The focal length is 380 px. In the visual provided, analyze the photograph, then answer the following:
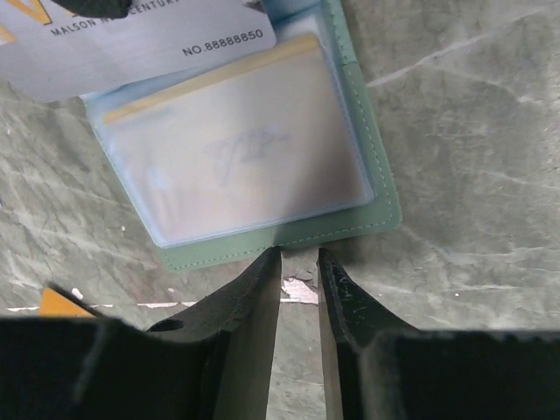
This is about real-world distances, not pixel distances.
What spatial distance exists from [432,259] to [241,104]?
0.088 m

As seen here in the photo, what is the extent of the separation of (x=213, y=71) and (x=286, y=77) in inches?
0.97

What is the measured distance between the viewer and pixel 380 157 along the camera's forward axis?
0.406 feet

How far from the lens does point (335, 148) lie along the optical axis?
12.5 centimetres

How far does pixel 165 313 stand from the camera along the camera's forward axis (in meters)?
0.196

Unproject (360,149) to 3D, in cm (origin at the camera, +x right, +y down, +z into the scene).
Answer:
(2.7, -2.0, 12.3)

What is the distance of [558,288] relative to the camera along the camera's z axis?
0.125 m

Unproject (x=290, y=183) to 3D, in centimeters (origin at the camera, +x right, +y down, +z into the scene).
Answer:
(0.4, -0.9, 13.4)

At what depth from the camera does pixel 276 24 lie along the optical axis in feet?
0.370

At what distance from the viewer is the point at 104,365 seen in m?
0.034

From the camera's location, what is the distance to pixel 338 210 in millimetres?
135

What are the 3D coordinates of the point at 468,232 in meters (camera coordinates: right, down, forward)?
(0.067, 0.008, 0.128)

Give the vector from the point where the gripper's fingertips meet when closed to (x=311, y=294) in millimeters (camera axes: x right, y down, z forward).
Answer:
(6, 18, 12)

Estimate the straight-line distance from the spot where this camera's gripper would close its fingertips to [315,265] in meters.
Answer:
0.009

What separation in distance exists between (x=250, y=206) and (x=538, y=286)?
4.29 inches

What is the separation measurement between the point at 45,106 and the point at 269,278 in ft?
0.401

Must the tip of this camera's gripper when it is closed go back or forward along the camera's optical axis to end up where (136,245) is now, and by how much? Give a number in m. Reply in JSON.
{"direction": "forward", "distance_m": 0.033}

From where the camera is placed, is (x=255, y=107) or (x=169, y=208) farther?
(x=169, y=208)

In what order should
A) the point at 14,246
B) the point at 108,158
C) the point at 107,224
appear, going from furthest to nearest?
the point at 14,246, the point at 107,224, the point at 108,158

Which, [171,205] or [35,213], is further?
[35,213]

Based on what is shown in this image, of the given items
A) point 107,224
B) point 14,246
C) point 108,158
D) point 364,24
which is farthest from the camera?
point 14,246

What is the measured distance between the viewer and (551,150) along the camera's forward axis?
10.8 cm

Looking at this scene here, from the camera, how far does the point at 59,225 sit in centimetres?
19.2

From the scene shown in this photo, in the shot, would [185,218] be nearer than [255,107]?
No

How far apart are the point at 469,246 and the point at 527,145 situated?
39mm

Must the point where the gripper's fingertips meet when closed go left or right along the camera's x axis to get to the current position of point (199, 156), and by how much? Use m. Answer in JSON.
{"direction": "left", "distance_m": 0.037}

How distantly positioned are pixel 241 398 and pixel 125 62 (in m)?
0.098
